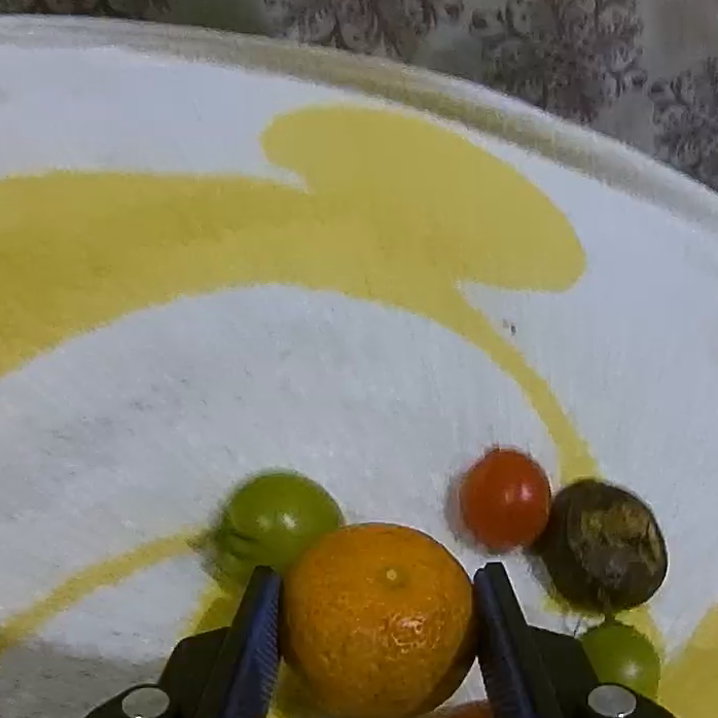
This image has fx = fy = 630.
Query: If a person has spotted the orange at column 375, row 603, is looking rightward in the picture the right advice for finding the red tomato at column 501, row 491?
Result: yes
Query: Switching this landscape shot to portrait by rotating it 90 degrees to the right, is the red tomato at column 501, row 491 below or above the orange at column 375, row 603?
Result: below
